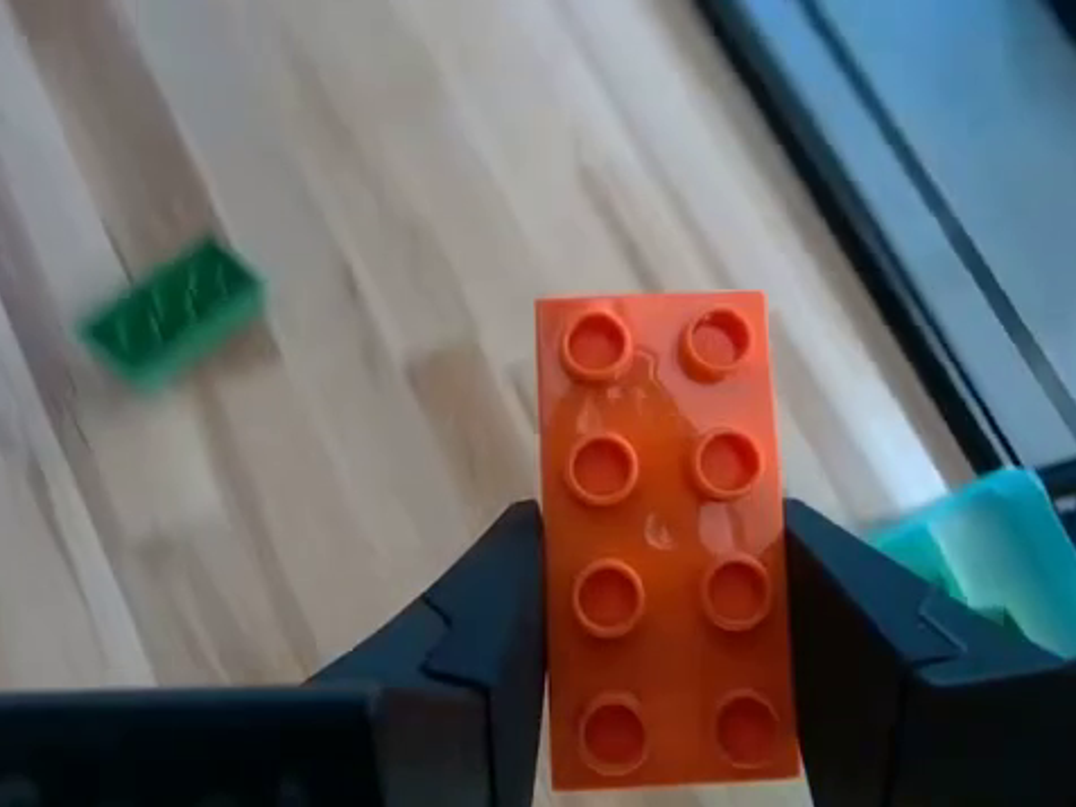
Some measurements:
[INFO] range to the orange block at (672, 708): 4 inches.
